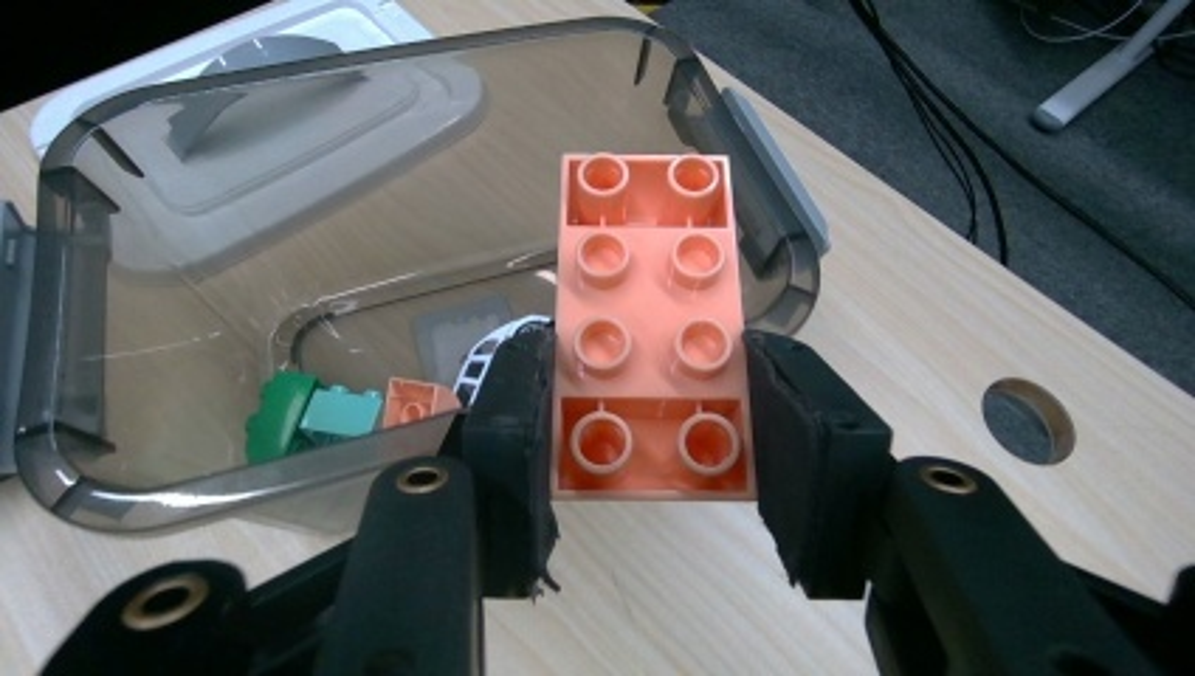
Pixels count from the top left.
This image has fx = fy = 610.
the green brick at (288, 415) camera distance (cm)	26.2
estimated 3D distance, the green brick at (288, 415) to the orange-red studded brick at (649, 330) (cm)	20.7
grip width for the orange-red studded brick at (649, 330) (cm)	3.5
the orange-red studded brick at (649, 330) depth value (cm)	11.5
